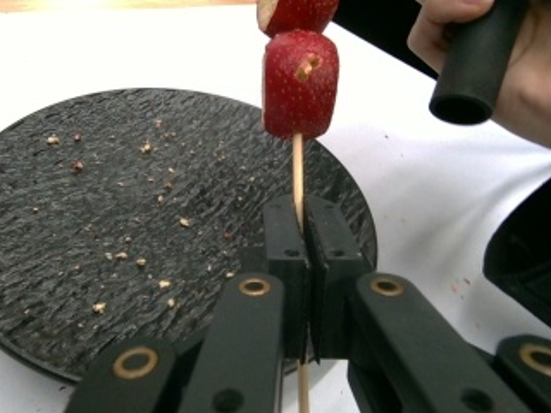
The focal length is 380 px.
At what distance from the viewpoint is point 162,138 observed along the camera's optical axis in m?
0.239

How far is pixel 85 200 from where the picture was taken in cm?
18.8

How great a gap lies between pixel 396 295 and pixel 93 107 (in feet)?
0.743

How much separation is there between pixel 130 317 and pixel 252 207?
0.308 feet

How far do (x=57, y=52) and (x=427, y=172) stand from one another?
32.4 centimetres

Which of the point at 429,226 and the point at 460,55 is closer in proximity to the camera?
the point at 460,55

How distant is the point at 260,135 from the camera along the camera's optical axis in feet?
0.855

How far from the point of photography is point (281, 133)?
0.106 meters

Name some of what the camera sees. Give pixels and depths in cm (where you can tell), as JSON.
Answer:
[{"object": "dark textured plate", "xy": [68, 250], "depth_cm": 16.4}, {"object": "wooden skewer", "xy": [297, 169]}]

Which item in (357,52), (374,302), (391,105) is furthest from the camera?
(357,52)

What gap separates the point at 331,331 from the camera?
0.260ft

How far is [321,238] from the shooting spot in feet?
0.280

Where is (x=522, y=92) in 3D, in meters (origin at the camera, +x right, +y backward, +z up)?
(0.099, -0.154, 0.046)

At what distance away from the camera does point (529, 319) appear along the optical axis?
0.724ft

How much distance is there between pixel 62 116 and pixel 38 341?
14.3 centimetres

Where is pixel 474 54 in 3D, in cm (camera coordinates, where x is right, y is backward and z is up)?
(7.7, -14.8, 5.9)

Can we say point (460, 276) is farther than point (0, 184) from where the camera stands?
Yes

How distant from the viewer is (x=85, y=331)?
13.6cm
